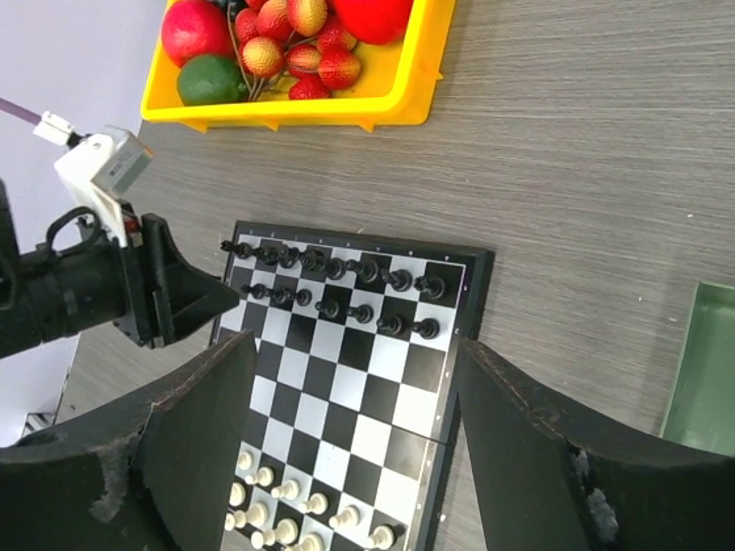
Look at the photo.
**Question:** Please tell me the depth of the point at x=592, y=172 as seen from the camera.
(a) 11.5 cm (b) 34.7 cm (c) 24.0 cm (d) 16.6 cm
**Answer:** b

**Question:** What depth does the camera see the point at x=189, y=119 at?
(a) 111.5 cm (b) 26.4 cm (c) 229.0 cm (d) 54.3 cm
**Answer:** d

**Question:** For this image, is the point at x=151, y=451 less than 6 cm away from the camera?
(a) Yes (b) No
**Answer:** b

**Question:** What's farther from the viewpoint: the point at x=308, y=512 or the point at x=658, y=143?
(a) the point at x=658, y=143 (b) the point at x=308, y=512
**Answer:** b

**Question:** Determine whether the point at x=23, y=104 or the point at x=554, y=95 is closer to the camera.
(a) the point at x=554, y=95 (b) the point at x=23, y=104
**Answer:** a

